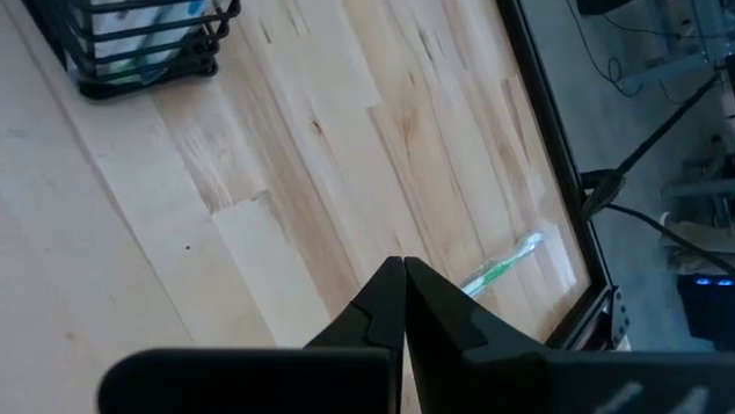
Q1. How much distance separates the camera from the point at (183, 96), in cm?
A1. 24.4

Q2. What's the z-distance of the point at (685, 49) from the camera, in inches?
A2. 104.0

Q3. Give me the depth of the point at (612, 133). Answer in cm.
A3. 251.9

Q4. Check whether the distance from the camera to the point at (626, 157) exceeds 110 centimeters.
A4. yep

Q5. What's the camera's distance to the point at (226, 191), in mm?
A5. 254

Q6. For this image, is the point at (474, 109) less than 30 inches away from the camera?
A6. yep

